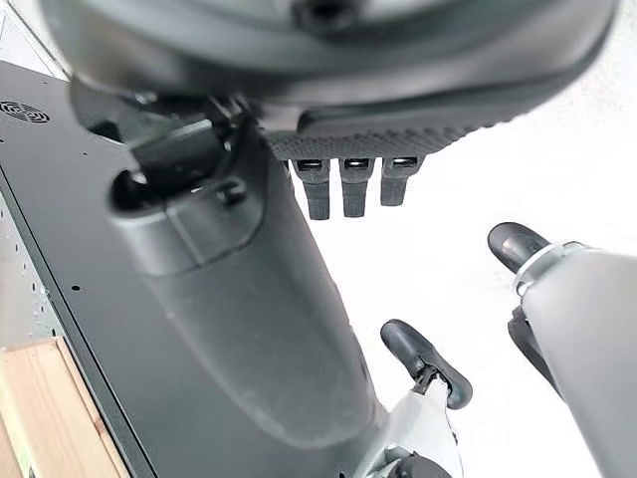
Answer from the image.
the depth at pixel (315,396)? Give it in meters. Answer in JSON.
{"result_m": 0.076}

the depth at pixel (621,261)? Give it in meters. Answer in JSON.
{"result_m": 0.191}

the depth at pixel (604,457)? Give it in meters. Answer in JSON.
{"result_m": 0.108}

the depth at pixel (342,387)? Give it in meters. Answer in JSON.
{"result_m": 0.080}

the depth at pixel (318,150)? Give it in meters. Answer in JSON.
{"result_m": 0.082}

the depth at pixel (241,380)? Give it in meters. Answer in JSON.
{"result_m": 0.068}

